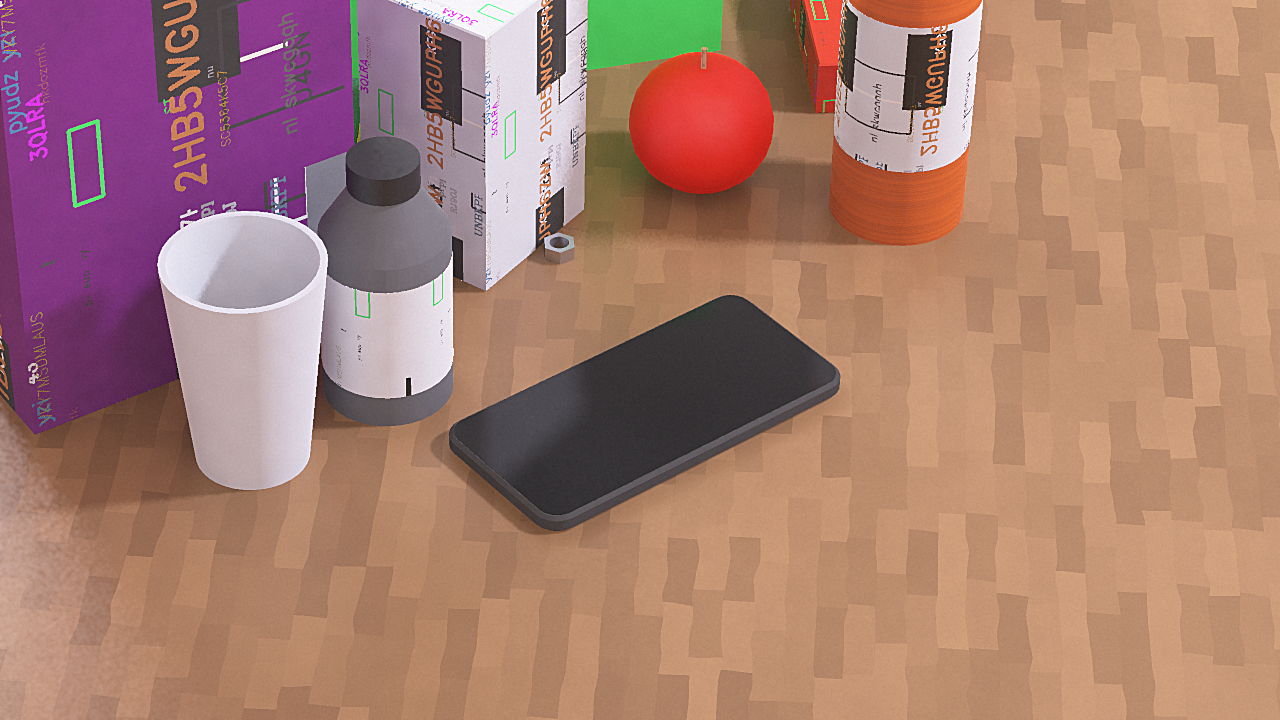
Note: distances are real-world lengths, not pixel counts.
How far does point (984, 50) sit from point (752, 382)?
11.35 inches

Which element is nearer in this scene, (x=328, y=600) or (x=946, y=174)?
(x=328, y=600)

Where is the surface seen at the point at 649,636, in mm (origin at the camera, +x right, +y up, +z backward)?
(4, -107, -1469)

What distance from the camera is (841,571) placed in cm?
150.1

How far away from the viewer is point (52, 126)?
147.1cm

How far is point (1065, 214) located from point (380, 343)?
339 mm

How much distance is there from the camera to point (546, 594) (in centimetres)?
148.6

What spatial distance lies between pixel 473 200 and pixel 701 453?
157 millimetres

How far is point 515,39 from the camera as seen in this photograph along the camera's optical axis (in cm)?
157.6

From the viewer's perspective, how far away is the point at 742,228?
1.677 m

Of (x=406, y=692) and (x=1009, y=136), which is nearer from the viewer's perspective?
(x=406, y=692)

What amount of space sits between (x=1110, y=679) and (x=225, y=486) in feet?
1.196

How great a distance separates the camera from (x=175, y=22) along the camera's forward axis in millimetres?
1479

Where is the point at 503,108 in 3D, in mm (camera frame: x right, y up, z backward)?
(-57, 106, -1589)

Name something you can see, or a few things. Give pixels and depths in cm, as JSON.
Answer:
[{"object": "phone", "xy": [643, 412], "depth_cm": 156.2}, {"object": "nut", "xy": [559, 248], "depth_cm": 165.1}]

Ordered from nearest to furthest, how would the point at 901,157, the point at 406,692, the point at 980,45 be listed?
1. the point at 406,692
2. the point at 901,157
3. the point at 980,45

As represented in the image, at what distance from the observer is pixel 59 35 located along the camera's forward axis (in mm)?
1449

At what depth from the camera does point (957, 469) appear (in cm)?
155.1
